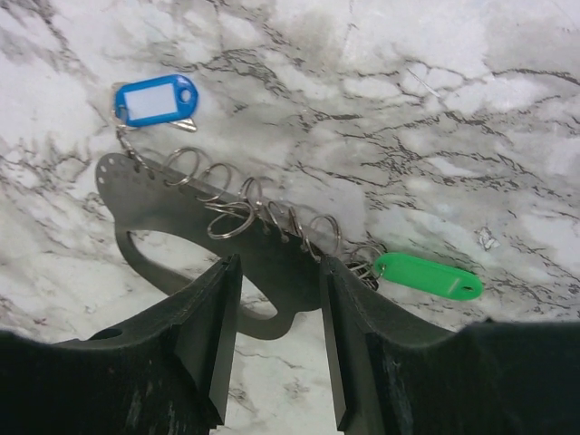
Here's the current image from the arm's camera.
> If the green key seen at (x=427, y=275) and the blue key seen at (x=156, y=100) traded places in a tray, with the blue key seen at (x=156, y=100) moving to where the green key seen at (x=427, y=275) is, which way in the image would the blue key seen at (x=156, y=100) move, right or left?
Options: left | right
right
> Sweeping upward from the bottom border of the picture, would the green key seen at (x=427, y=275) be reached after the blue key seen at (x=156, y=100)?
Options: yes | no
no
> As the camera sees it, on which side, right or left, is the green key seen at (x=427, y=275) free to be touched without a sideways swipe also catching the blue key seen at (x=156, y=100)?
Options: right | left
right
